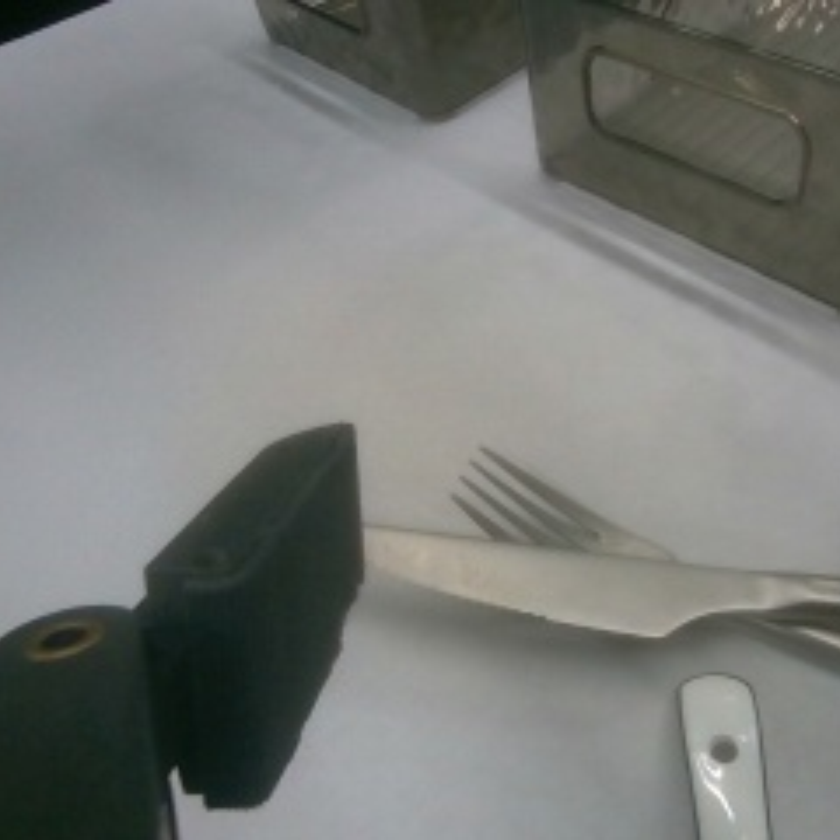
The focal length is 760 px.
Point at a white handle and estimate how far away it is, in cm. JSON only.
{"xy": [722, 726], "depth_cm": 16.6}
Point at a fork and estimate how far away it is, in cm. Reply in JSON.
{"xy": [519, 512], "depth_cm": 21.4}
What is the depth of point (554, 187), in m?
0.304
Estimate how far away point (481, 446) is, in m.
0.230
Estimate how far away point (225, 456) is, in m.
0.237
